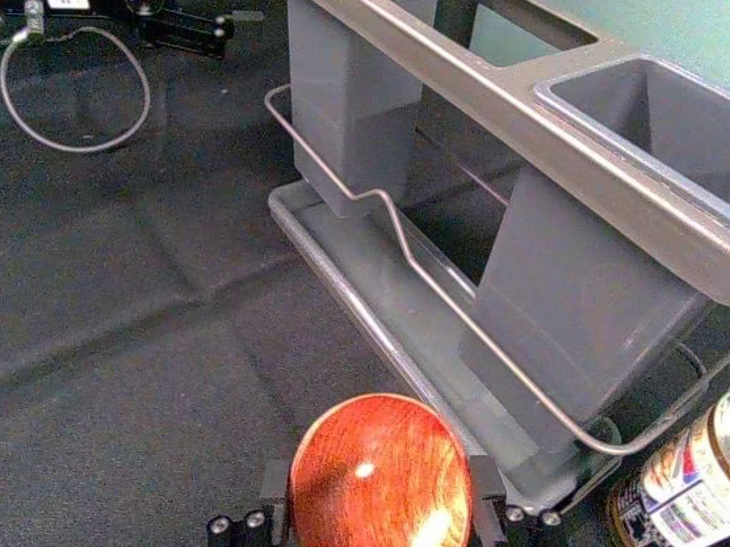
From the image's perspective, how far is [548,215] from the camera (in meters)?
0.153

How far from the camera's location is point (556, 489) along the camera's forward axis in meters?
0.211

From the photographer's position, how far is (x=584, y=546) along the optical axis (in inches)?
8.47

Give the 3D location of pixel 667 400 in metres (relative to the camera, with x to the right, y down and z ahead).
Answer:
(0.158, 0.067, 0.273)

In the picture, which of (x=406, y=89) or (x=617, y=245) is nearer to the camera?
(x=617, y=245)

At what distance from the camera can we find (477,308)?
0.202 metres

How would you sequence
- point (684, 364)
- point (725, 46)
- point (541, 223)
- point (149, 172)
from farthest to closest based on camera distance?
point (725, 46)
point (149, 172)
point (684, 364)
point (541, 223)

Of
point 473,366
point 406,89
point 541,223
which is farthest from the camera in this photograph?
point 406,89

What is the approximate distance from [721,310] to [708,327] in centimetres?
1.9

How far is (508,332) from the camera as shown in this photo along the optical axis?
189mm

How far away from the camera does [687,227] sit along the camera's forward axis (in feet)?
0.362

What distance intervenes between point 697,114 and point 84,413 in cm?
27.1

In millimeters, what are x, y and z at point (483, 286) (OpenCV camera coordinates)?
(44, 5, 194)

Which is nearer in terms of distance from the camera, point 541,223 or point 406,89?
point 541,223

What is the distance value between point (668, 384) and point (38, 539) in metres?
0.310

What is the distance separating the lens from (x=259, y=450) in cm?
23.3

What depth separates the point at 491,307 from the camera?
0.635ft

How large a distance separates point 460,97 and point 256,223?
0.205m

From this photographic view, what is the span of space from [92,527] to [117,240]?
0.170 m

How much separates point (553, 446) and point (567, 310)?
0.202 feet

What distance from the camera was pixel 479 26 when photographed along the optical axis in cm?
86.6

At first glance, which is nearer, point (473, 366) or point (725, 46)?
point (473, 366)

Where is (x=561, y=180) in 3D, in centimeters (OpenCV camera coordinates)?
(4.9, -2.3, 13.1)
